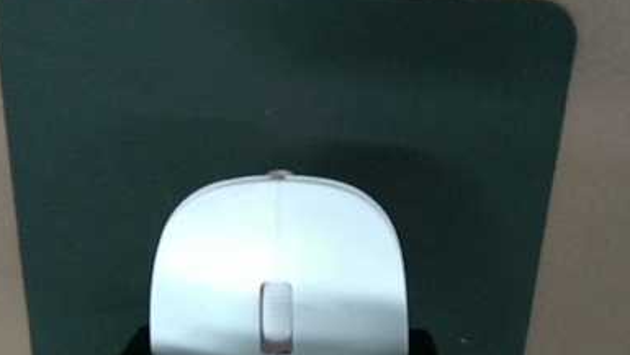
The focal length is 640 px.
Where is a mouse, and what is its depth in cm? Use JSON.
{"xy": [279, 296], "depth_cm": 13.4}
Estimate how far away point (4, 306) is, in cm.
21.0
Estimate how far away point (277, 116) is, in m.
0.18
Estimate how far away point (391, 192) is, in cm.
18.9
